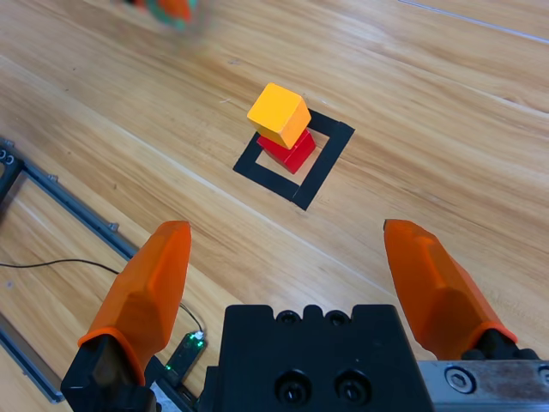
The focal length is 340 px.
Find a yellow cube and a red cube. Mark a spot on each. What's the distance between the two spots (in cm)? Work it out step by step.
Yellow cube: at (278, 113), depth ≈ 29.6 cm
Red cube: at (288, 151), depth ≈ 33.3 cm
Difference in the image plane ≈ 2.9 cm
Depth difference = 33.3 − 29.6 = 3.7 cm
Distance = √(difference in the image plane² + depth difference²) = √(2.9² + 3.7²) = 4.7 cm
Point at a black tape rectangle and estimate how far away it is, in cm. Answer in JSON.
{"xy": [323, 163], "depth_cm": 36.2}
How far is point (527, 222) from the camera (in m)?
0.297
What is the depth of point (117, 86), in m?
0.472
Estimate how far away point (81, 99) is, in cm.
48.8
